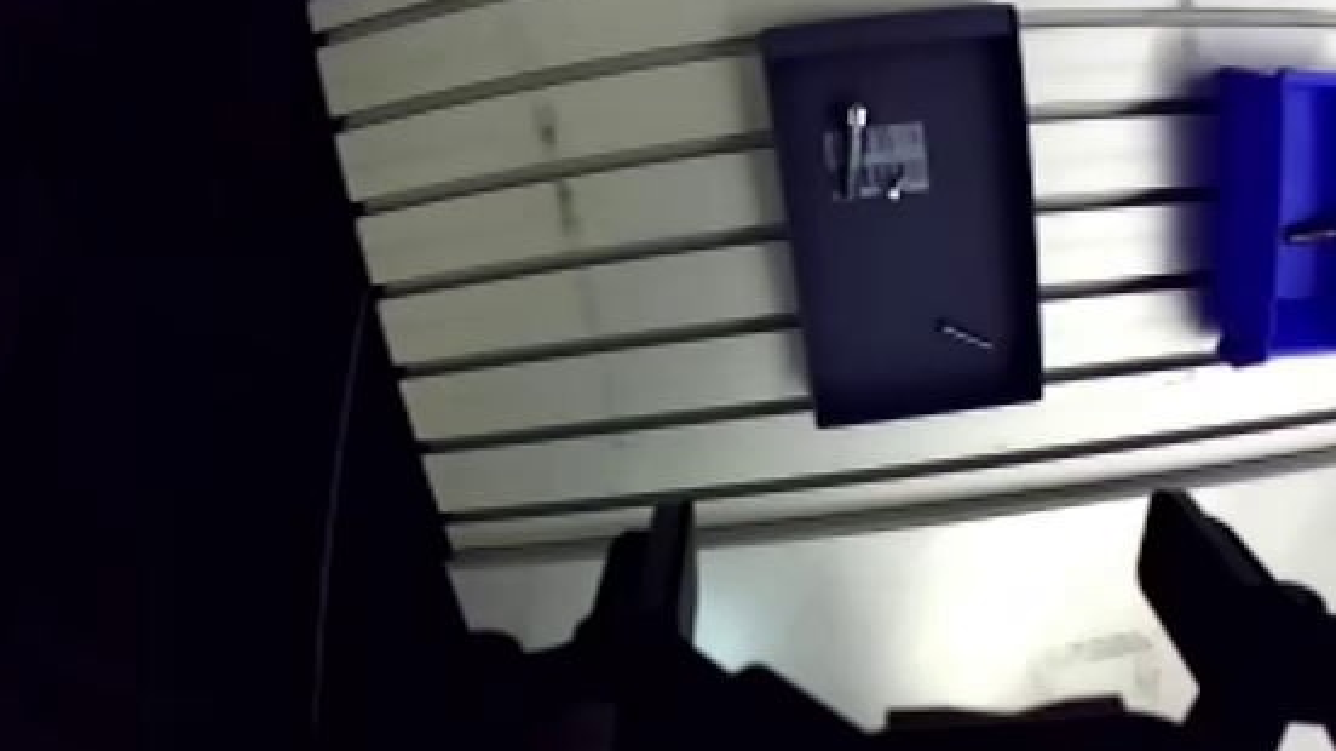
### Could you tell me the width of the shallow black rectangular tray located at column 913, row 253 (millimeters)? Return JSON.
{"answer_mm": 128}

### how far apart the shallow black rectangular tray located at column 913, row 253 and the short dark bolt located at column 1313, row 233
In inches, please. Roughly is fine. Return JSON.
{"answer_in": 9}

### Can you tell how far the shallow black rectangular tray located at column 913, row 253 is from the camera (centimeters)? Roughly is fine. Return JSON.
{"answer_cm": 48}

